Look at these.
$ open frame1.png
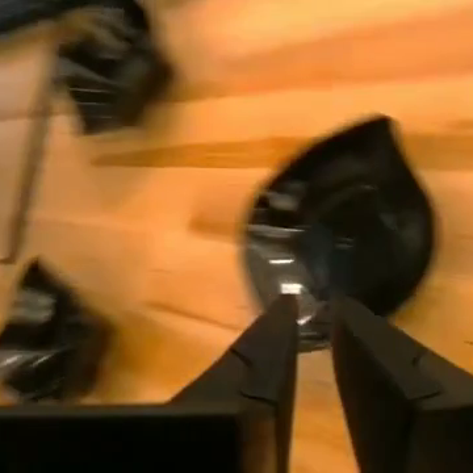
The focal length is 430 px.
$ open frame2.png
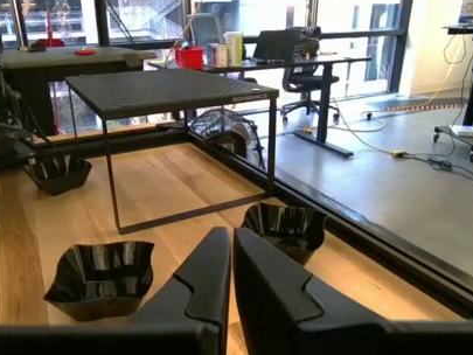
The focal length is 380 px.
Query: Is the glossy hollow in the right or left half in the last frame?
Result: left
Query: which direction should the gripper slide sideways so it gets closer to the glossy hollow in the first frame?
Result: right
